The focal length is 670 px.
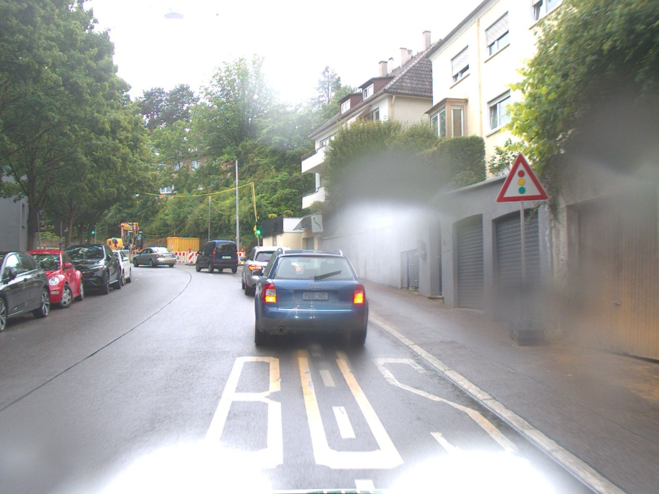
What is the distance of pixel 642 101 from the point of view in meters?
7.80

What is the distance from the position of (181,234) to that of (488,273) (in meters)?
58.3

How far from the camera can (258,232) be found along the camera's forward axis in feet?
161

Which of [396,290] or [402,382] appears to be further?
[396,290]

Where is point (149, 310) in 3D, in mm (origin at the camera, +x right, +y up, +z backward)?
(-4106, -1380, -15131)

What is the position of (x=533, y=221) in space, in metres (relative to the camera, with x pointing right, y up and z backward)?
(3.68, 0.44, -12.04)

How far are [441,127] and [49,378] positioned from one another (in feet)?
83.7

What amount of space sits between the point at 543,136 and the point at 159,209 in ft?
222

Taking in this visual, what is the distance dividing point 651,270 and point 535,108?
9.36 ft

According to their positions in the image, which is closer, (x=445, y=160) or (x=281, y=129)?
(x=445, y=160)

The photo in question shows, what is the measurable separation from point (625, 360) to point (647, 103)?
3.18 metres

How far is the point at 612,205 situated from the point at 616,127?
2.27 m

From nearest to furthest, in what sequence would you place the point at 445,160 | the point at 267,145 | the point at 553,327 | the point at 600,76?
the point at 600,76, the point at 553,327, the point at 445,160, the point at 267,145

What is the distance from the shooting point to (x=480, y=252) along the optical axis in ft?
49.8

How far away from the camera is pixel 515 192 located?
10.5 meters

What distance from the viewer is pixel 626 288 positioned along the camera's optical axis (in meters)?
8.96

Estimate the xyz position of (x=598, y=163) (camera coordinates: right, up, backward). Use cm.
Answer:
(350, 104, -869)

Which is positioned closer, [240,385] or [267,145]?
[240,385]

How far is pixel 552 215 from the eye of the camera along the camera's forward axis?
1088cm

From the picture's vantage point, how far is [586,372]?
775 cm

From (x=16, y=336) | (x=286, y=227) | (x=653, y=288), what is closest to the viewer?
(x=653, y=288)

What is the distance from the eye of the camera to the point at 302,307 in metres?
9.38

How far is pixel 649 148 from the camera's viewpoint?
7.75m
